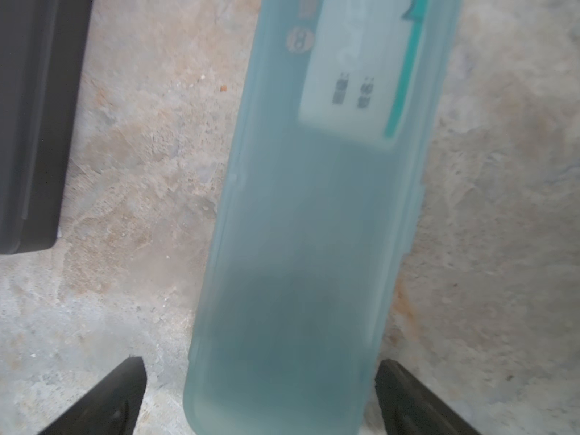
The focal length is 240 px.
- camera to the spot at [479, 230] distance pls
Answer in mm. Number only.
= 117
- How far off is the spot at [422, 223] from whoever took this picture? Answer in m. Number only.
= 0.118
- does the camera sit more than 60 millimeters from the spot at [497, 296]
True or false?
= True
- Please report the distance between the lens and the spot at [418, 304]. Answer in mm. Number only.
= 116
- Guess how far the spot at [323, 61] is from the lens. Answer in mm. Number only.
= 117
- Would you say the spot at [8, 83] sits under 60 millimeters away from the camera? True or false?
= False
